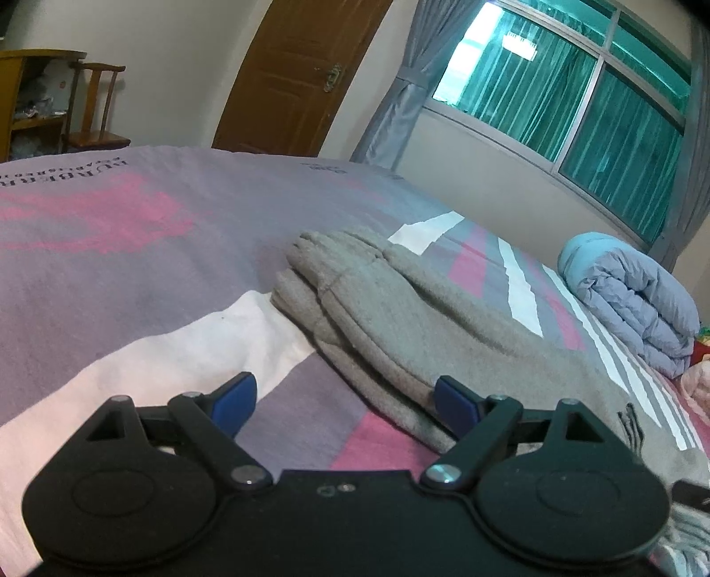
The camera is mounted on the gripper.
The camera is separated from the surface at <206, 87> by 4 feet.
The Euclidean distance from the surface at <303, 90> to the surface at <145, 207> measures 5 feet.
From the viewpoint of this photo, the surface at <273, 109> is 5 feet away.
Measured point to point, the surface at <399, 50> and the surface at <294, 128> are 2 feet apart.
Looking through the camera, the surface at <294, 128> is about 5 feet away.
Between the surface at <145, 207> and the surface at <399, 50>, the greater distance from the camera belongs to the surface at <399, 50>.
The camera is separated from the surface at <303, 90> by 4 feet.
